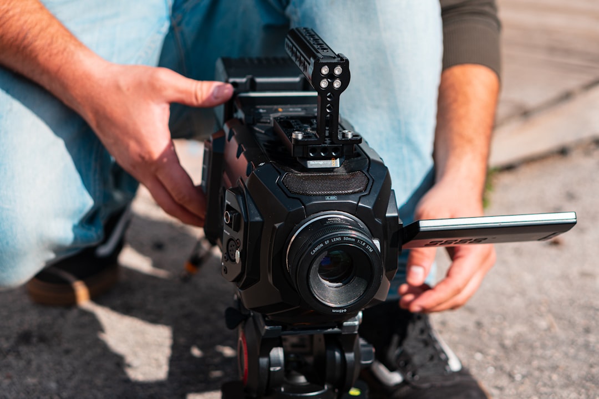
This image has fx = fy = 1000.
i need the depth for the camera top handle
Looks like 75.9 cm.
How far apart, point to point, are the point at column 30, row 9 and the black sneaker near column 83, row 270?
Just about 36.5 cm.
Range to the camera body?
75.7 cm from the camera.
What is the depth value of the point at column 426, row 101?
96.6 cm or so.
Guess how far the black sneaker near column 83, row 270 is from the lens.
The depth is 120.9 cm.
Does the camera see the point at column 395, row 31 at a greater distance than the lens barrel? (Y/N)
Y
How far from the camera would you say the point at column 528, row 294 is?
Roughly 128.5 cm.
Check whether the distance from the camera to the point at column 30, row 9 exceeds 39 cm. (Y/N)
Y
